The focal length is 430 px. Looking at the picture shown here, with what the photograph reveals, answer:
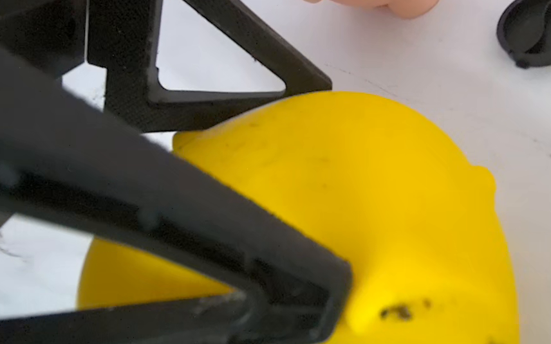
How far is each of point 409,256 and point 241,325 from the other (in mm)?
29

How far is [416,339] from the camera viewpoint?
0.07 m

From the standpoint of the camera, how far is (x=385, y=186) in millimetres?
80

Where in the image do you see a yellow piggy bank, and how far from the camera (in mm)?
(380, 228), 74 mm

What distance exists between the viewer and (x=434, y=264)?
70 millimetres

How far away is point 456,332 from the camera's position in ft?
0.24

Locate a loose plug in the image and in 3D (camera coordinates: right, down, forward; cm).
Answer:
[544, 26], at (11.0, -5.6, 16.3)

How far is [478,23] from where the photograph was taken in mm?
190

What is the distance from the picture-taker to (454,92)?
0.599 ft

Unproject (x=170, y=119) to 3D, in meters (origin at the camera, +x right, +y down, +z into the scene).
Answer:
(-0.033, -0.016, 0.147)

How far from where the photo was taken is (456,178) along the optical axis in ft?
0.29

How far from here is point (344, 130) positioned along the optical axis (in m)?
0.09

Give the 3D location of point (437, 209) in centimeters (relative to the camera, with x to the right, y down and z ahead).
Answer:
(3.1, 0.7, 8.0)

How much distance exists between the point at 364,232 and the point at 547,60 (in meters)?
0.13

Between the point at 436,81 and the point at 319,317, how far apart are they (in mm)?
152

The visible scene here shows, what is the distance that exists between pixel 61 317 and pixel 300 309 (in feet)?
0.12
